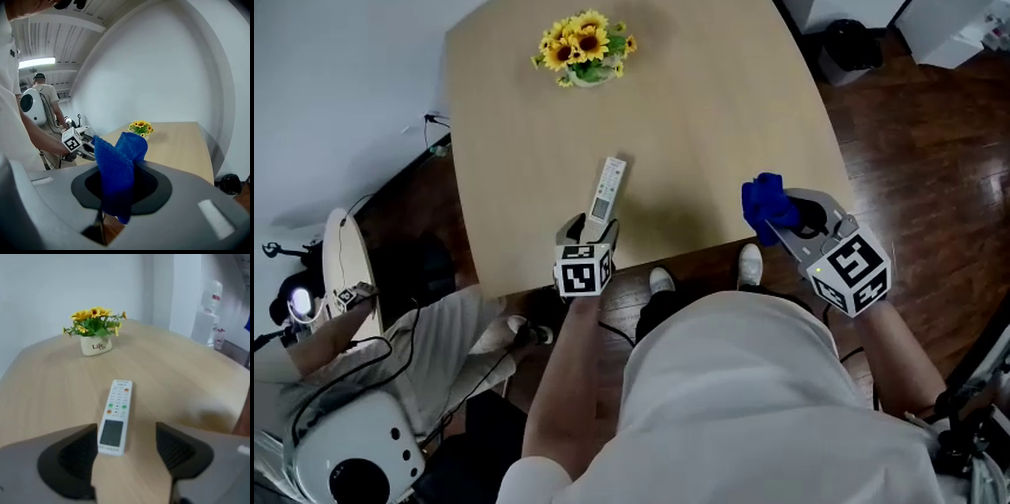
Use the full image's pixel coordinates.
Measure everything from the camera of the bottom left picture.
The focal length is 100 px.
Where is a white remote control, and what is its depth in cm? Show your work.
Pixel: (116, 416)
Opposite edges: (102, 415), (128, 419)
Size in the image = √((128 - 102)² + (419 - 415)²) = 26 px
True size ≈ 4.7 cm
Distance from the camera = focal length × true size / size in the image = 100 × 4.7 / 26 = 18.1 cm
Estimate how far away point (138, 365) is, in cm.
31.1
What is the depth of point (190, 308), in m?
0.828
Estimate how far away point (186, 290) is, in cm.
68.0
